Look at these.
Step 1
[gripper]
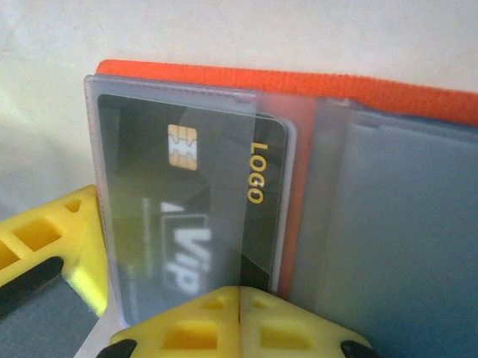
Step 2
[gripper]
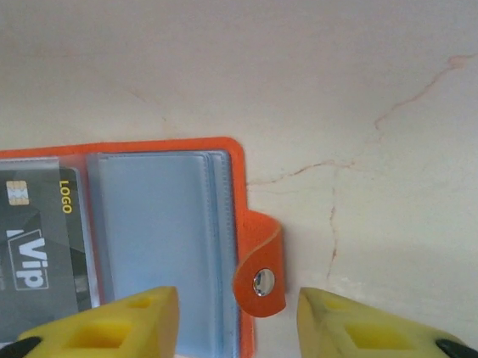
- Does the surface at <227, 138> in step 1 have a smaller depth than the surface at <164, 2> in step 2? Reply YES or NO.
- YES.
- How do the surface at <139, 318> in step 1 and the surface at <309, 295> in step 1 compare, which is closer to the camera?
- The surface at <309, 295> in step 1.
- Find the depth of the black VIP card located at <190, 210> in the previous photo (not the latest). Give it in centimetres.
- Around 9.2 cm.
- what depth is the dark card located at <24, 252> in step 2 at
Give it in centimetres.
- Around 15.5 cm.
